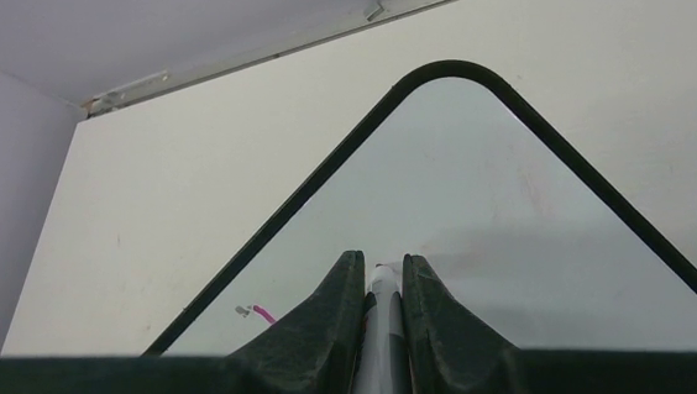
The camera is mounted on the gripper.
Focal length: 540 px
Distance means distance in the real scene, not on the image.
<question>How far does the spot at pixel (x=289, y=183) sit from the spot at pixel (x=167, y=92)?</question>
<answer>Around 0.307 m.</answer>
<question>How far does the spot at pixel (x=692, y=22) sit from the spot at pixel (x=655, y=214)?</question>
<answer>Around 0.131 m.</answer>
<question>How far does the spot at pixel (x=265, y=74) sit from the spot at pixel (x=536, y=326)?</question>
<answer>Around 0.463 m.</answer>
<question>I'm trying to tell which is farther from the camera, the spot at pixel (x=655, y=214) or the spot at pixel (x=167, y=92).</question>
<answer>The spot at pixel (x=167, y=92).</answer>
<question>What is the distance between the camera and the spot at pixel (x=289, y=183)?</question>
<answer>Approximately 0.492 m.</answer>
